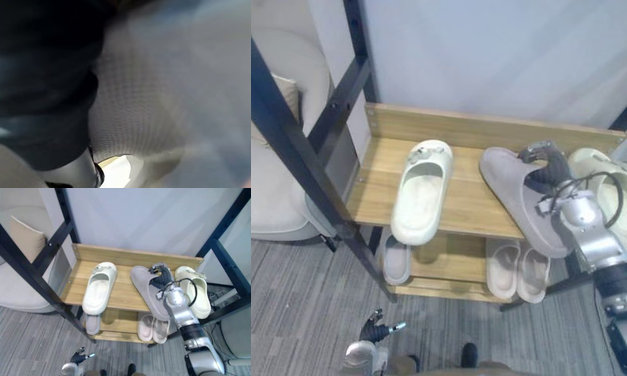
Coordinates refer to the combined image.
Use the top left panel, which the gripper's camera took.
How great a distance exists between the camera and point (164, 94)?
6.7 centimetres

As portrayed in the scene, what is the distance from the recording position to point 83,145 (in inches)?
2.36

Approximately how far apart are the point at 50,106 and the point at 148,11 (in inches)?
2.27

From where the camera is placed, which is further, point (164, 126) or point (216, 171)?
point (164, 126)

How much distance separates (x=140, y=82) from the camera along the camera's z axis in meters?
0.063

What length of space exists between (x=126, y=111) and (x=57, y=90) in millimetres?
32

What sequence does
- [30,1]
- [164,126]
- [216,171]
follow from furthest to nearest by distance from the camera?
[164,126] → [216,171] → [30,1]

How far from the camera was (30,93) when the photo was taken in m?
0.068

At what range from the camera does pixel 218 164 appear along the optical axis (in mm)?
75

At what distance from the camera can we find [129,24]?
0.171ft

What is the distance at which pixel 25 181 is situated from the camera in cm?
6.8

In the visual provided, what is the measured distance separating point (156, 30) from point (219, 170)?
0.063 metres

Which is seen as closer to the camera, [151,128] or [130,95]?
[130,95]

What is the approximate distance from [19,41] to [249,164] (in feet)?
0.284

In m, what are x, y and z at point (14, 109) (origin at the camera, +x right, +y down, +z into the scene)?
(-0.050, 0.007, 0.073)

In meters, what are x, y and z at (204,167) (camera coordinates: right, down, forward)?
(0.036, 0.033, 0.078)

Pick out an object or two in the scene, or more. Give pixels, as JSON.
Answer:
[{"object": "grey fabric", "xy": [143, 115]}]

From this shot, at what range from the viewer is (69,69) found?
44mm
